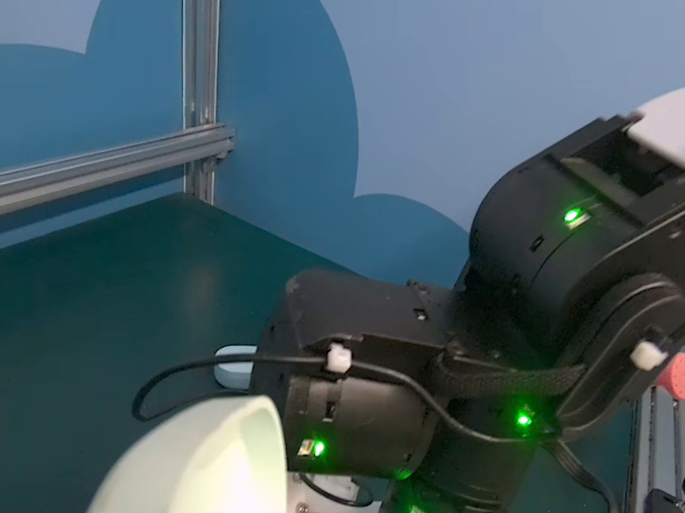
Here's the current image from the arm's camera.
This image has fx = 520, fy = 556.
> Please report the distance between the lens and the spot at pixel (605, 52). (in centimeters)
55.7 cm from the camera.
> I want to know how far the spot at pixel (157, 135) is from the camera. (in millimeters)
Estimated at 754 mm.
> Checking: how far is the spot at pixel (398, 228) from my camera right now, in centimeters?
Its depth is about 72.1 cm.
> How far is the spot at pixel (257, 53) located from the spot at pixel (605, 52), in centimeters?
~41.9 cm
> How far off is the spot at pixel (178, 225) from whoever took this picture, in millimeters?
Its depth is about 730 mm.
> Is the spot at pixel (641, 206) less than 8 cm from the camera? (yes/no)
No
